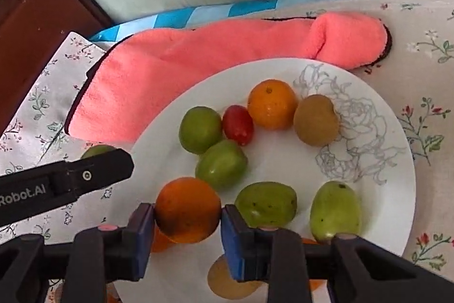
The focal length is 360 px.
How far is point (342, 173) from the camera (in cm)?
19.1
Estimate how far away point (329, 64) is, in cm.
22.5
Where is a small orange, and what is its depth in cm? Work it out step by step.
Position in the image: (271, 105)
Edges: (265, 128), (279, 80)
Apparent span = √((279 − 265)² + (128 − 80)²) = 50 px
True span ≈ 3.2 cm
Distance from the camera = focal length × true span / apparent span = 360 × 3.2 / 50 = 23.0 cm
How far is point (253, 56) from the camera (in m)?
0.271
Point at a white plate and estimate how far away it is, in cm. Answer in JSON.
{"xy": [372, 160], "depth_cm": 17.9}
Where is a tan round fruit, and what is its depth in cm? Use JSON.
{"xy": [220, 281], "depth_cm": 17.6}
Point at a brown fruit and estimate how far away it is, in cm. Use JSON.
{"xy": [316, 123], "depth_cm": 19.6}
